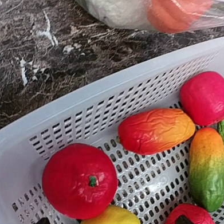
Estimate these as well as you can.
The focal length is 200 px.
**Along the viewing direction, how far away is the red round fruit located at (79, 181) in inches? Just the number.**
6.3

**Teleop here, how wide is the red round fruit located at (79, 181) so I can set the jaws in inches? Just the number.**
2.7

